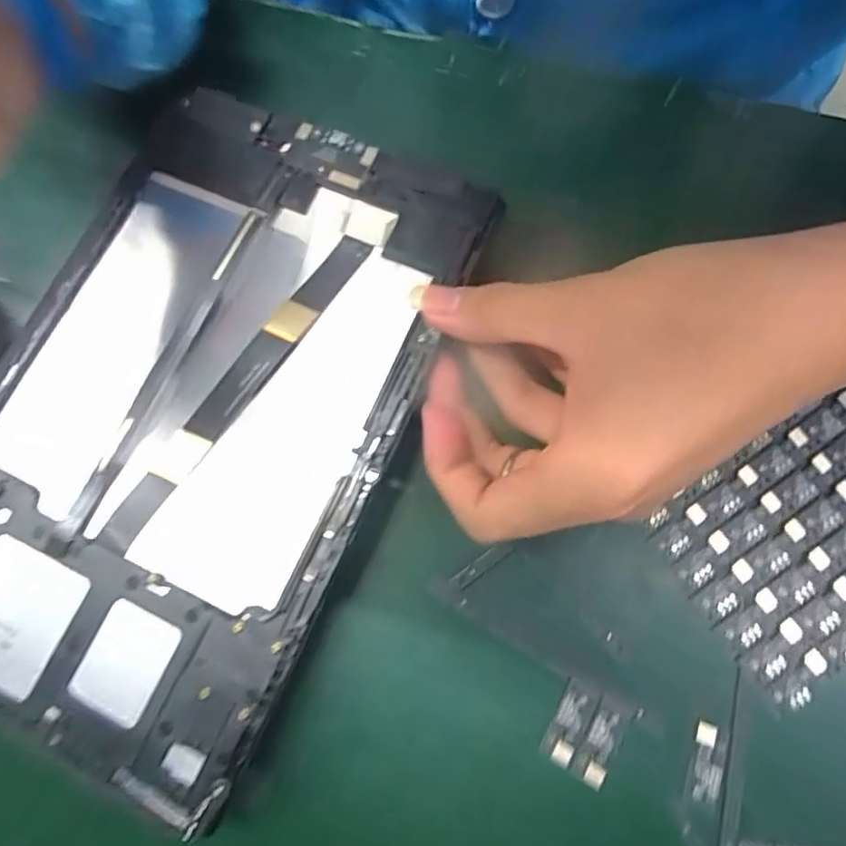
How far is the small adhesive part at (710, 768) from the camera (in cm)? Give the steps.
Opposite edges: (714, 724), (700, 805)
Real size ≈ 2.8 cm
Size in the image = sqrt((714 - 700)^2 + (805 - 724)^2) = 82 px
Focal length ≈ 570 px
Depth = focal length * real size / size in the image = 570 * 2.8 / 82 = 19.5 cm
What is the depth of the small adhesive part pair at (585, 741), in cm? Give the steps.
Opposite edges: (607, 694), (565, 770)
Real size ≈ 3.1 cm
Size in the image = sqrt((607 - 565)^2 + (770 - 694)^2) = 87 px
Depth = focal length * real size / size in the image = 570 * 3.1 / 87 = 20.3 cm
